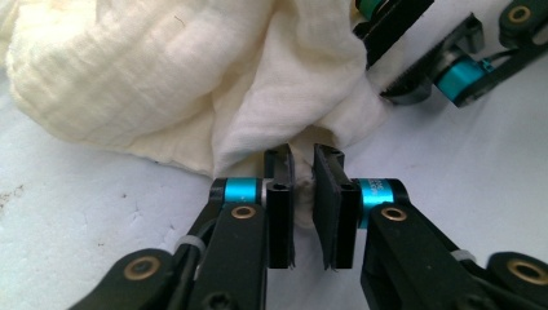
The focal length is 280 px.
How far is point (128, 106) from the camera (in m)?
0.103
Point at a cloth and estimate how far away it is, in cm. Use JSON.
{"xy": [189, 83], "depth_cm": 10.2}
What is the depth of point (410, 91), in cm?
11.8
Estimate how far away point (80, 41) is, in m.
0.093
